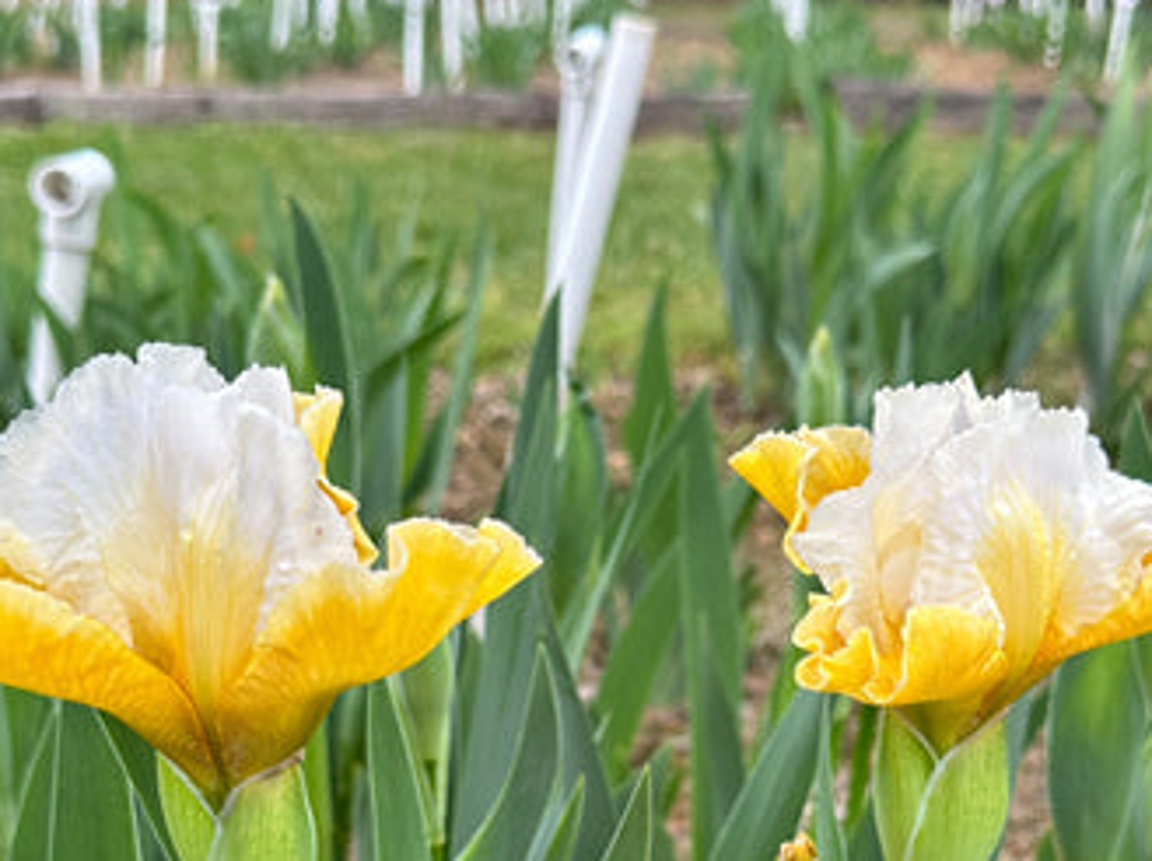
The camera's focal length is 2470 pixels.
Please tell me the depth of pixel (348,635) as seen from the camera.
The camera is 36.2 centimeters from pixel (348,635).

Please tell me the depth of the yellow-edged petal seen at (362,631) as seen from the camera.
The camera is 36.2 centimeters from the yellow-edged petal seen at (362,631).

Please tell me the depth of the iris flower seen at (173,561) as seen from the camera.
The camera is 36.2 centimeters from the iris flower seen at (173,561).

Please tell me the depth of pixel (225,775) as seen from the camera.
The camera is 38.8 centimeters from pixel (225,775).

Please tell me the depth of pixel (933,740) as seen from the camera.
The camera is 42.4 centimeters from pixel (933,740).

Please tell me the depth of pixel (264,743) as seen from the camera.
The camera is 38.0 centimeters from pixel (264,743).

